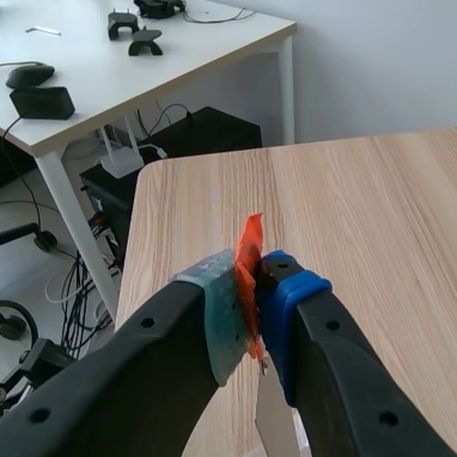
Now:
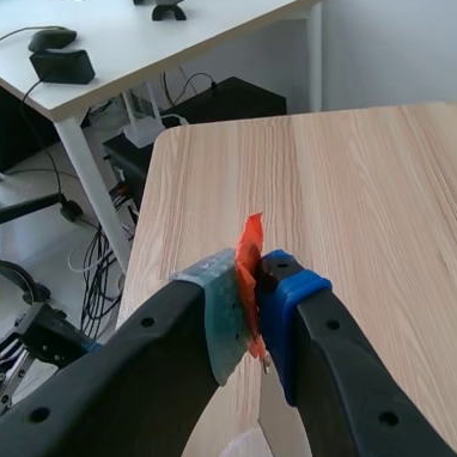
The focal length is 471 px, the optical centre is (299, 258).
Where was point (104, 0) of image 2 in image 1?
[80, 36]
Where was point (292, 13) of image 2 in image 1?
[264, 47]
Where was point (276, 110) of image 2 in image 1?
[253, 140]
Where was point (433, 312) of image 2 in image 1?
[412, 333]
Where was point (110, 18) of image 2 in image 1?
[87, 54]
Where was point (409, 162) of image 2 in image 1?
[383, 190]
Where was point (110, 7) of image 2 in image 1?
[86, 43]
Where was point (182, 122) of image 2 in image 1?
[160, 153]
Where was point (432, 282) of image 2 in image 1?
[409, 304]
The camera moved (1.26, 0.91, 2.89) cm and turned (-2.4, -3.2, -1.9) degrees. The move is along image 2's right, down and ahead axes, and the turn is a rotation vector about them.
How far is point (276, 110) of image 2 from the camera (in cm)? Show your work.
In image 1: (253, 140)
Lens distortion: small
With the camera's turn undone = (253, 140) rotated by (2.4, 3.2, 1.9) degrees = (283, 118)
Shift in y = 118 - 110 = 8 px, too small to triangulate
Depth by eye ~ 123.2 cm
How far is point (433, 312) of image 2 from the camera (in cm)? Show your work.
In image 1: (412, 333)
Lens distortion: small
With the camera's turn undone = (412, 333) rotated by (2.4, 3.2, 1.9) degrees = (437, 318)
Shift in y = 318 - 312 = 6 px, too small to triangulate
Depth by eye ~ 45.7 cm
